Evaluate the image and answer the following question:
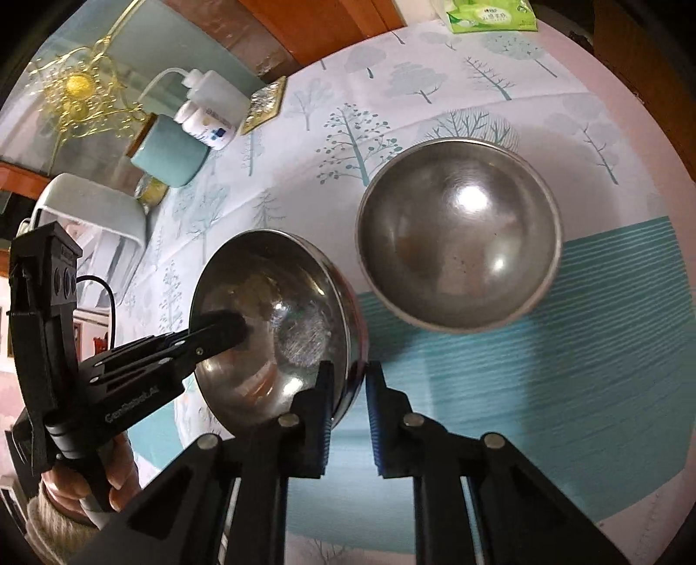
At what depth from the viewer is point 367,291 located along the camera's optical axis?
0.639ft

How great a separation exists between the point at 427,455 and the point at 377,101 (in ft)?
0.97

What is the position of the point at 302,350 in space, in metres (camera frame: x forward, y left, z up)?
(0.159, 0.028, -0.032)

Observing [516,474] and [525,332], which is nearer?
[516,474]

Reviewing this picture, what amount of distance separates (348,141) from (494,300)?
20.4cm

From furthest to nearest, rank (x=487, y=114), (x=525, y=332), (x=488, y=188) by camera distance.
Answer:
(x=487, y=114)
(x=525, y=332)
(x=488, y=188)

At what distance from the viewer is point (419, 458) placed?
0.212ft

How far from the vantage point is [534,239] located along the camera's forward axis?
0.348 feet

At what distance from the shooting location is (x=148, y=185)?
390 millimetres

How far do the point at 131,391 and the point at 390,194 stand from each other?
0.17m

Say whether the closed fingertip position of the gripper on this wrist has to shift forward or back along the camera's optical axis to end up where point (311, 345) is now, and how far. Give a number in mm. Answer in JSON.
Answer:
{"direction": "forward", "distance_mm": 26}

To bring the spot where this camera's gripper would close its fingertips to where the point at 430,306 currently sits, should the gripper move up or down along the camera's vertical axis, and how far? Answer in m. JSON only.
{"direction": "up", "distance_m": 0.033}

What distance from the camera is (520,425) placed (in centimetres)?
13.2

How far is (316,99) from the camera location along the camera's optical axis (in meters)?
0.26

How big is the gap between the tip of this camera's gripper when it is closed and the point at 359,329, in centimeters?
2.3

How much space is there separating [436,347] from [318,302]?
0.272 feet

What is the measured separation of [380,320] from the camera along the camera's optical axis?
18.7cm

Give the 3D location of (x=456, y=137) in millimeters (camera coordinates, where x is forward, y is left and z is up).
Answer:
(121, -61, 91)

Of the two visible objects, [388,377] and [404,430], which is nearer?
[404,430]

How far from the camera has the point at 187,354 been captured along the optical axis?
0.12m

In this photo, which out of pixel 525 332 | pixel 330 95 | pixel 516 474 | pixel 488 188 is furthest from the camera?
pixel 330 95

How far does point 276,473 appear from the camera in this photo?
55mm

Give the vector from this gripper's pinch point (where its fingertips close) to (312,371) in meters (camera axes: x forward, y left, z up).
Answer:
(0.025, 0.023, -0.007)

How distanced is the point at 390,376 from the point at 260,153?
29.9cm

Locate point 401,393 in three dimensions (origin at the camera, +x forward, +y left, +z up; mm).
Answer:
(94, -20, -36)

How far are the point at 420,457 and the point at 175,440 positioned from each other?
392 millimetres
